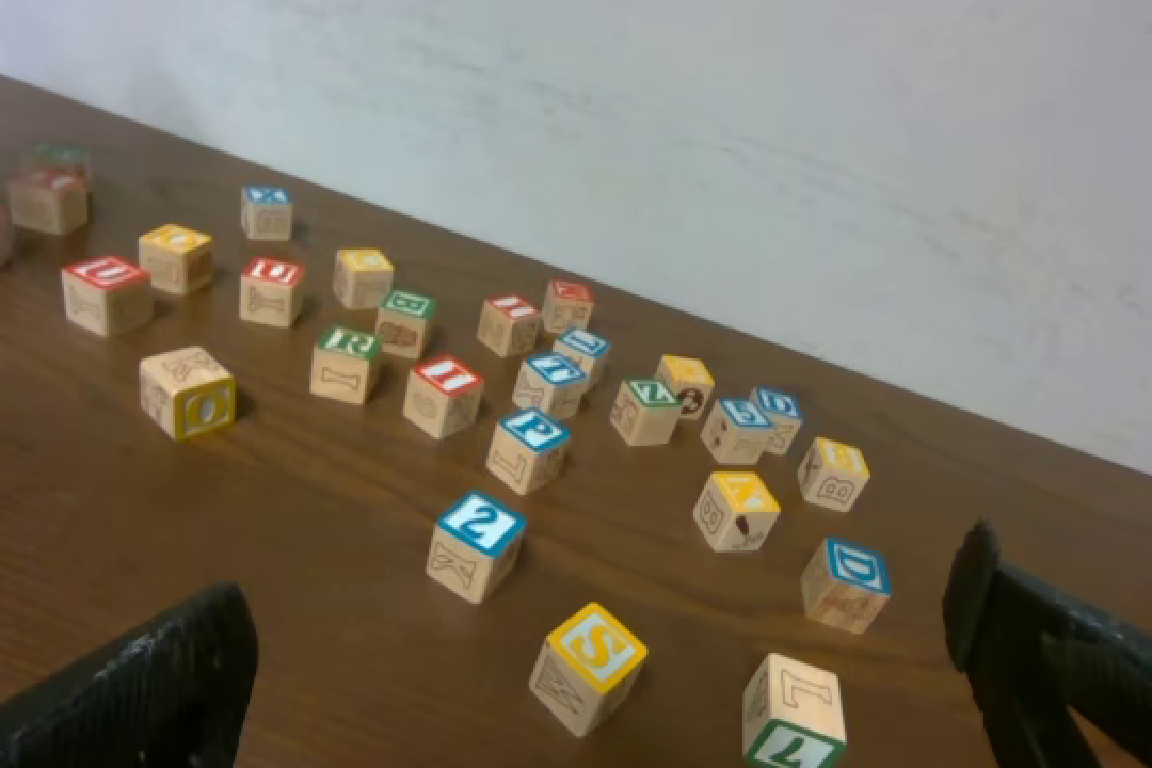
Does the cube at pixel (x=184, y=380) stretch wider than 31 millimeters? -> Yes
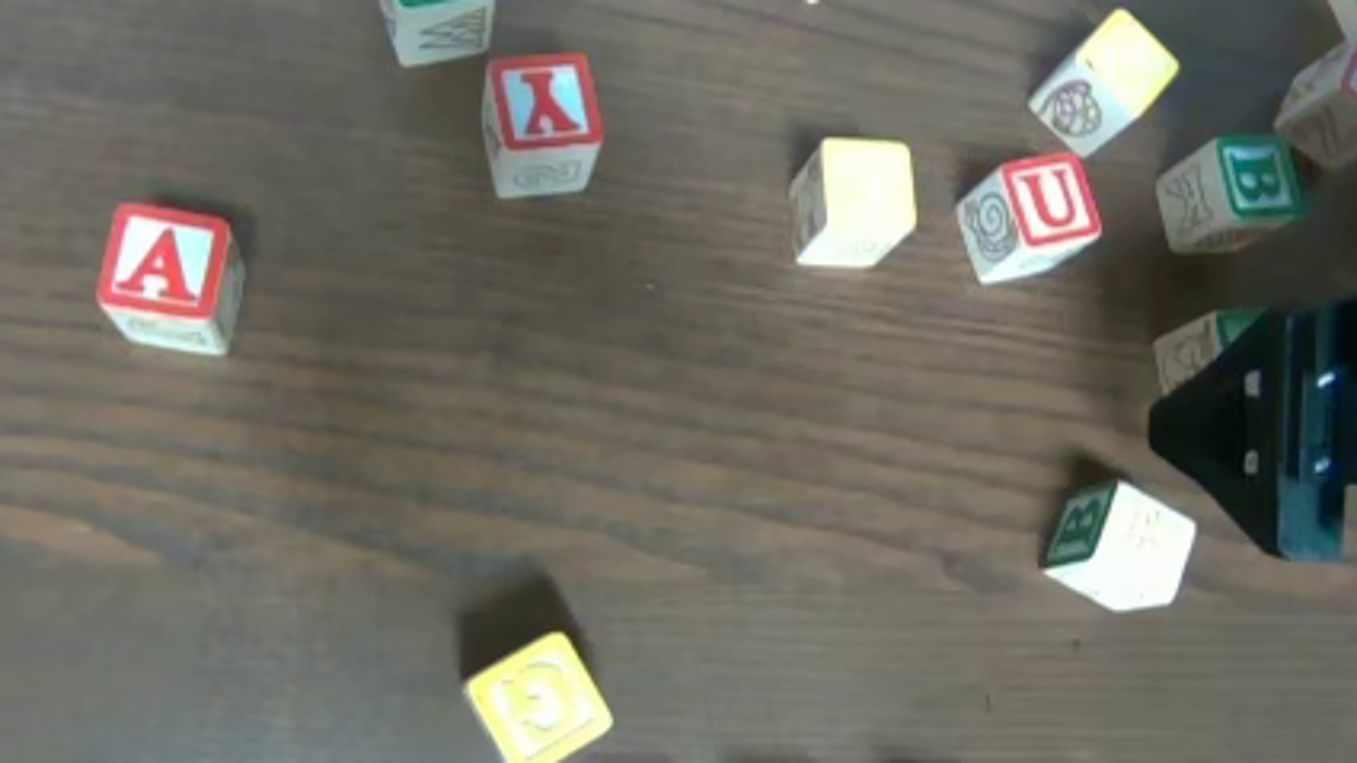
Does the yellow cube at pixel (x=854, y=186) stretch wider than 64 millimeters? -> No
